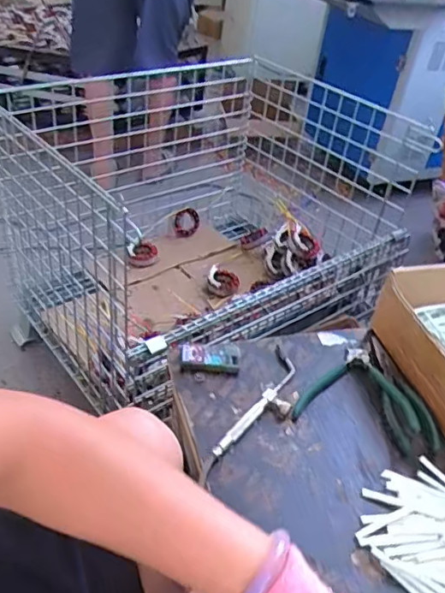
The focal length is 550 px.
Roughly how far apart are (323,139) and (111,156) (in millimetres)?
554

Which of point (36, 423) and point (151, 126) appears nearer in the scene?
point (36, 423)

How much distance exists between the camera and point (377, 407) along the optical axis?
1.982 ft

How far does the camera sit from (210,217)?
1.760 metres

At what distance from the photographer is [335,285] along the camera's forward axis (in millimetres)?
1238

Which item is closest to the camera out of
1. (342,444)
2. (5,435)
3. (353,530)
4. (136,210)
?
(5,435)

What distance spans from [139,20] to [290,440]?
1.990 metres

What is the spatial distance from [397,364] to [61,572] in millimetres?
409

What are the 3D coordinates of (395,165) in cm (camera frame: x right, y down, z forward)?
(41.0, -31.0, 129.5)

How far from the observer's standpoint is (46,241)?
119.2cm

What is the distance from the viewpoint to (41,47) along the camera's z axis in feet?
7.580

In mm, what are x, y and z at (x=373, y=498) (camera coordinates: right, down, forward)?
(141, 189, 523)

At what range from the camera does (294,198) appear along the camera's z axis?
1613mm

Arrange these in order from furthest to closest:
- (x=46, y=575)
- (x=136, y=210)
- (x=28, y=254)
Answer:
(x=136, y=210)
(x=28, y=254)
(x=46, y=575)

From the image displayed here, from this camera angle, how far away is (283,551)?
1.145 ft

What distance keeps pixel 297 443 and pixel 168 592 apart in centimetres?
26.2

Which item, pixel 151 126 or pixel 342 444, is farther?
pixel 151 126

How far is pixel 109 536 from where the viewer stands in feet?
1.124

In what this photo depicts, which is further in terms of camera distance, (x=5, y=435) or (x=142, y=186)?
(x=142, y=186)

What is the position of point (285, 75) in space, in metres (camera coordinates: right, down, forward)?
(0.168, -0.588, 1.443)

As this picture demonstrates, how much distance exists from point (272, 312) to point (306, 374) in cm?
50.3

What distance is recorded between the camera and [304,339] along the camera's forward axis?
68.3 cm

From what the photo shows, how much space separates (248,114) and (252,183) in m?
0.218
